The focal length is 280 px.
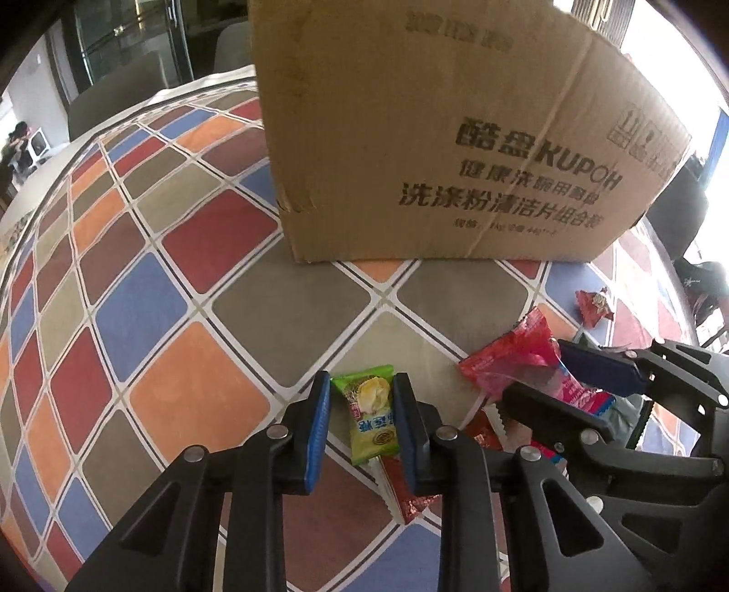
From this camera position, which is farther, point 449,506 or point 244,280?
point 244,280

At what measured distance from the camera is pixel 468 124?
0.08m

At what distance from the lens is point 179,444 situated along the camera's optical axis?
0.354 feet

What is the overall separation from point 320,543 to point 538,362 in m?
0.13

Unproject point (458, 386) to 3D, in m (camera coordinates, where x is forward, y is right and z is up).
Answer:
(0.131, 0.049, -0.038)

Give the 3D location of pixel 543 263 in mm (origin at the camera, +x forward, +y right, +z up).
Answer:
(170, 132, 33)

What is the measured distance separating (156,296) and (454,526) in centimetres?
18.6

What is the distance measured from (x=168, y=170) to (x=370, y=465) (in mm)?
290

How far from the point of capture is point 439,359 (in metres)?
0.14

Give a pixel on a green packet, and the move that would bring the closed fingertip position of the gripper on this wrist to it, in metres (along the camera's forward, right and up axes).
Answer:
[372,412], offset (-0.021, 0.005, -0.007)

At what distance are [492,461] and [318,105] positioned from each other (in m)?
0.12

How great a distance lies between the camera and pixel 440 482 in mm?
64

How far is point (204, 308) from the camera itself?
14.1 centimetres

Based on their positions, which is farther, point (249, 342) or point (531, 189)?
point (249, 342)

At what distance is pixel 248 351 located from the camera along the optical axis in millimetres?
132

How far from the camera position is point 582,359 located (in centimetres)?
10.5

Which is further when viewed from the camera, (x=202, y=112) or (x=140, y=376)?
(x=202, y=112)

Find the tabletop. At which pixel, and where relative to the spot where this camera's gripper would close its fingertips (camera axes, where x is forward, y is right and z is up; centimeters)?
(151,254), offset (2.4, -14.9, 7.4)

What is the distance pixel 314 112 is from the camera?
0.233ft
